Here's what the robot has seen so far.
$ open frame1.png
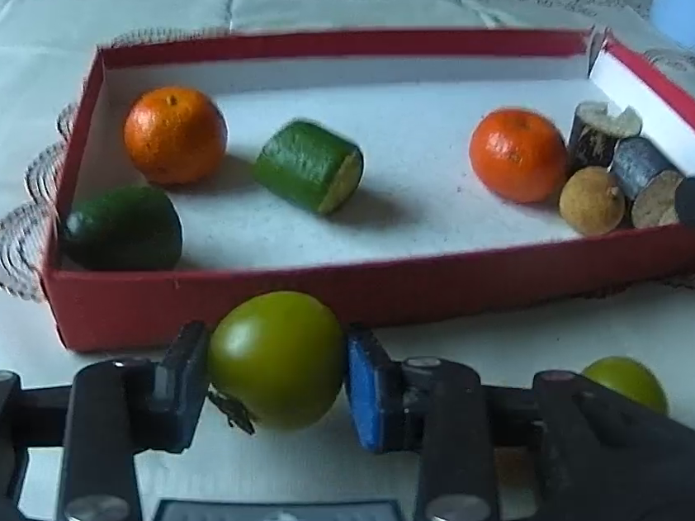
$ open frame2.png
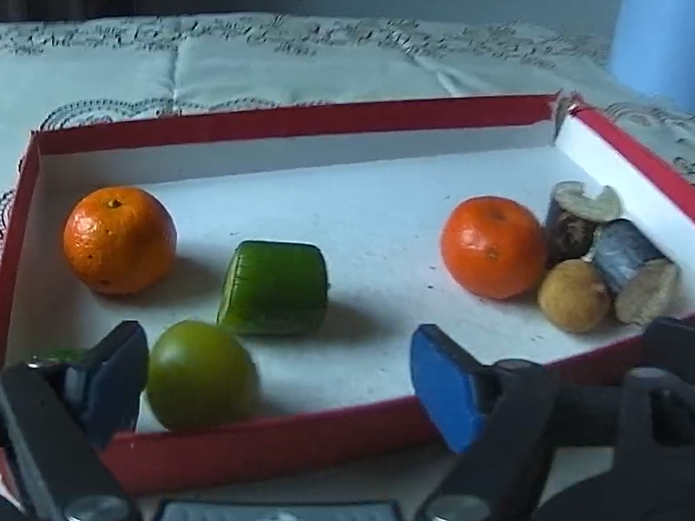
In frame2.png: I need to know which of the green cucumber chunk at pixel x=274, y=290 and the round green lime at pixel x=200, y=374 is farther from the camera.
The green cucumber chunk.
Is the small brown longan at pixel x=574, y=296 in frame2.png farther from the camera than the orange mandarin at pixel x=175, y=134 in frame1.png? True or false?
False.
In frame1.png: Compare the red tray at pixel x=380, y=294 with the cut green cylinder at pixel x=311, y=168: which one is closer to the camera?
The red tray.
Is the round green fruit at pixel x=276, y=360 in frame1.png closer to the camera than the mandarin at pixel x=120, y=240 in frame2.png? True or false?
True.
